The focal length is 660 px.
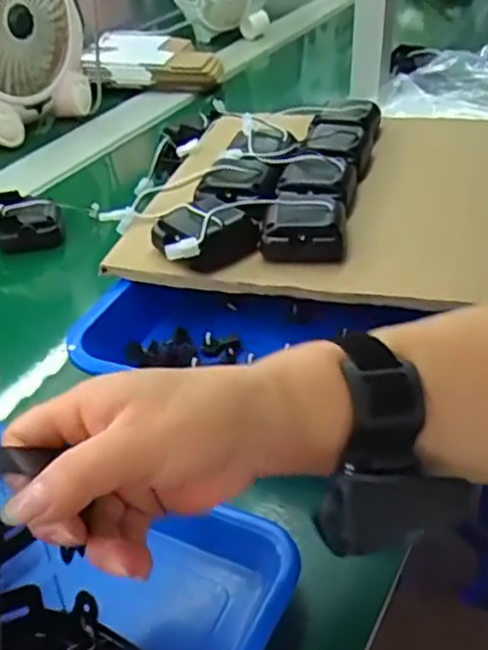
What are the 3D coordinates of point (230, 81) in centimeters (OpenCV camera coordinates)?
(-2.6, -44.1, 124.0)

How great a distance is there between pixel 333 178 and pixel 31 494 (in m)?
0.418

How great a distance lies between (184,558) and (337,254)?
0.253m

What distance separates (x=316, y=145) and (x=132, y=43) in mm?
684

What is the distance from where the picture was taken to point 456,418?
30.2 centimetres

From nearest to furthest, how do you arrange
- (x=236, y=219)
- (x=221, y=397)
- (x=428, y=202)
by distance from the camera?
1. (x=221, y=397)
2. (x=236, y=219)
3. (x=428, y=202)

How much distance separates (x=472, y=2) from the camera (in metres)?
1.451

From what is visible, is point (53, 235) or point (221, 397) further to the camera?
point (53, 235)

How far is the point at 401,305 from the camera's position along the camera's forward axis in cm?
48.5

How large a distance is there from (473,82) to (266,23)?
59.3 centimetres

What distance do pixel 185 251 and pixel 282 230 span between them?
7.7cm

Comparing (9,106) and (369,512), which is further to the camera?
(9,106)

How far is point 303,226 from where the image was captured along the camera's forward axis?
0.515 m

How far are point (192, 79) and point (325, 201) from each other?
587 millimetres

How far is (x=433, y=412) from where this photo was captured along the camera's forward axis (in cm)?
30.0

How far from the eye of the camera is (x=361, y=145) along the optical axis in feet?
2.063

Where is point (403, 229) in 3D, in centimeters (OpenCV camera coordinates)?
(21.5, -12.7, 90.5)

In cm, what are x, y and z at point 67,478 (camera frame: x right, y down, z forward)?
(-6.6, 5.8, 24.1)

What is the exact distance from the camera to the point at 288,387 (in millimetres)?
282

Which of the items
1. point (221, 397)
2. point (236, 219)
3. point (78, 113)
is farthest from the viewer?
point (78, 113)

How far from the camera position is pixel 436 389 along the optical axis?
30.1 centimetres

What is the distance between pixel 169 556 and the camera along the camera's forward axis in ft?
1.330

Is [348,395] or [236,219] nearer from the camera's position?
[348,395]
